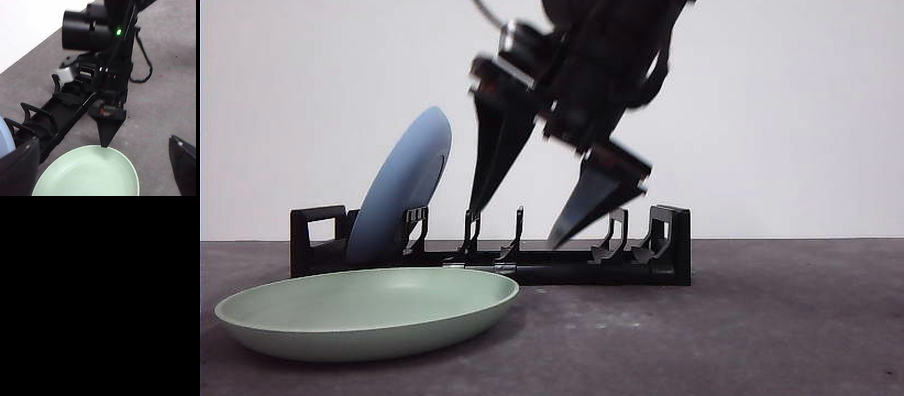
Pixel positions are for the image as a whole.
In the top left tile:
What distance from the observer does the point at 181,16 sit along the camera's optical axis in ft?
2.868

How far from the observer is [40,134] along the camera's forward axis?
60.0cm

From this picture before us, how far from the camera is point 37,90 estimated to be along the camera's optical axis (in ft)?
2.540

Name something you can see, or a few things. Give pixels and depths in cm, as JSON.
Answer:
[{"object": "black plate rack", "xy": [60, 116], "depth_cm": 64.8}, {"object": "pale green plate", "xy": [86, 192], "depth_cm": 49.1}]

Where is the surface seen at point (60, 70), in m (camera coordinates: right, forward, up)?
(-0.068, 0.472, 0.049)

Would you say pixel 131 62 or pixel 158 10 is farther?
pixel 158 10

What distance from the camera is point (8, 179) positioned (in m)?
0.099

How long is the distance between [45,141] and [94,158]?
12.5 centimetres

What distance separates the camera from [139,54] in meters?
0.773

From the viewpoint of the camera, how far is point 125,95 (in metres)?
0.450

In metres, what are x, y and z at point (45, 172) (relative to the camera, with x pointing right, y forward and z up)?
(-0.103, 0.520, -0.146)

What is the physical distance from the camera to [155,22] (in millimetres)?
890

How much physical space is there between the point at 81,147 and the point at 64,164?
0.148 feet

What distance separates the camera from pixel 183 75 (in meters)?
0.657

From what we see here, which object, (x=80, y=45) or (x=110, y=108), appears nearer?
(x=80, y=45)

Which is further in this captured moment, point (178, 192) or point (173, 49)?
point (173, 49)

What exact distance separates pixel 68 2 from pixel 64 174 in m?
0.762

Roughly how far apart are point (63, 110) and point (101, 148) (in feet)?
0.589
